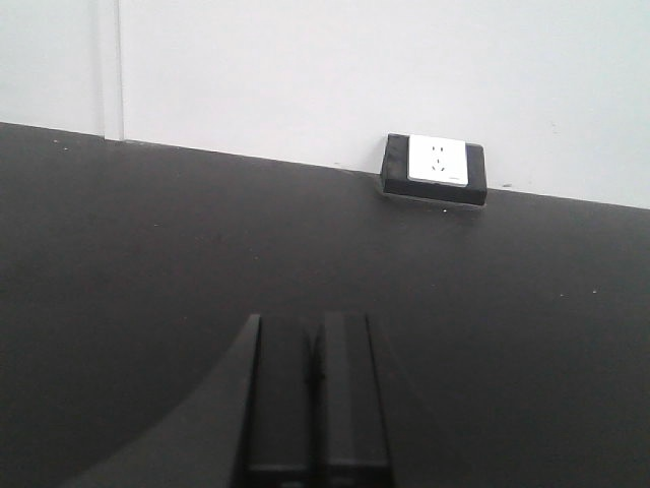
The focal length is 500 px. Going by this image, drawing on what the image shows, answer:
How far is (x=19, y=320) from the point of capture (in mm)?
379

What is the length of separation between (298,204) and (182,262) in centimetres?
20.9

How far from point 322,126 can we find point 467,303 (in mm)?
407

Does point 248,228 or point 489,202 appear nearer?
point 248,228

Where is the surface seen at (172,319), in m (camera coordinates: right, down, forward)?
(-0.110, 0.077, 0.402)

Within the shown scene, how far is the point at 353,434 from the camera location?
0.260ft

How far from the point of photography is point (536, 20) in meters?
0.71

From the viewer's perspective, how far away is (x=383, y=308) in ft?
1.49

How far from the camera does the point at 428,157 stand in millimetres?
751

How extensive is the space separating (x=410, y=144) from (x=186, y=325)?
48.8cm

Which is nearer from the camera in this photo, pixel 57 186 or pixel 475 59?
pixel 57 186

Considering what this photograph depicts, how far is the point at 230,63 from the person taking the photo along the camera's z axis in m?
0.76

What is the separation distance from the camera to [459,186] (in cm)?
72.4

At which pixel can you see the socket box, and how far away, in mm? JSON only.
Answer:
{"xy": [434, 170], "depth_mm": 737}

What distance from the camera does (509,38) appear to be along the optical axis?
72.2 cm

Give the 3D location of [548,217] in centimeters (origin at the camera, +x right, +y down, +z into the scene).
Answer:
(34.1, -0.9, 72.6)

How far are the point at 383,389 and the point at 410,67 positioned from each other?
71.9 centimetres

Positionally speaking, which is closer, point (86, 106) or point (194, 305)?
point (194, 305)
